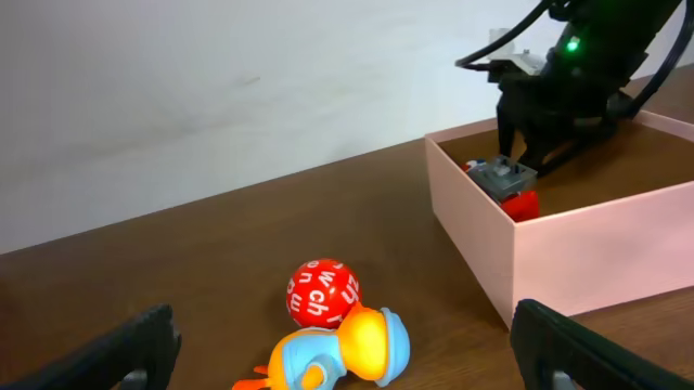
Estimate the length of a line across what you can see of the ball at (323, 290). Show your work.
Physical size ≈ 6.1 cm
Edges: (297, 322), (344, 265)
Size in the image = sqrt((344 - 297)^2 + (322 - 265)^2) = 74 px
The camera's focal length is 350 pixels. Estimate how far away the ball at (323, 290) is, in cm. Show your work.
Depth = focal length * physical size / size in the image = 350 * 6.1 / 74 = 28.9 cm
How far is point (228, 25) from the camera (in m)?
0.521
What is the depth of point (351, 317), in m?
0.262
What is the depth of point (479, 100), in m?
0.645
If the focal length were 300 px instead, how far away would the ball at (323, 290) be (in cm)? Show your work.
Depth = focal length * physical size / size in the image = 300 * 6.1 / 74 = 24.7 cm
